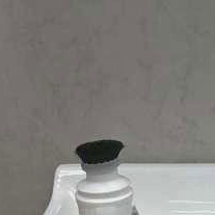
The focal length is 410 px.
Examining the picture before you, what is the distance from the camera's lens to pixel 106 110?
1.594ft

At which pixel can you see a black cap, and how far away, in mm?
[100,151], 260 mm

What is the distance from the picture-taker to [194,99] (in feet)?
1.547

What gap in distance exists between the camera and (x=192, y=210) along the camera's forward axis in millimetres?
435

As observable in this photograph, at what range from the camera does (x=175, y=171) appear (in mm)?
468

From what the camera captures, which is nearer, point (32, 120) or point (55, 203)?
point (55, 203)

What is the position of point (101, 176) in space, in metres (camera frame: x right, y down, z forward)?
(-0.004, 0.044, 0.256)

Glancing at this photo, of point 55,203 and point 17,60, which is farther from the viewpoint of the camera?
point 17,60

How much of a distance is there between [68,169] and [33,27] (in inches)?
6.73

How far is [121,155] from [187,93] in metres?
0.107

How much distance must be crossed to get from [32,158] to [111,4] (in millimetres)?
207

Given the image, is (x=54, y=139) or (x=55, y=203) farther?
(x=54, y=139)

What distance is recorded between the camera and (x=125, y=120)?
19.10 inches

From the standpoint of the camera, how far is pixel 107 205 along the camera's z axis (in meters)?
0.250

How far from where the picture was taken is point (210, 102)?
47.0 cm

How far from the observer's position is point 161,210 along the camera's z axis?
43.8 cm

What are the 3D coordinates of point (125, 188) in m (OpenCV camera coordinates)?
(0.011, 0.052, 0.258)

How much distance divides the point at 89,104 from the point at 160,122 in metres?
0.086
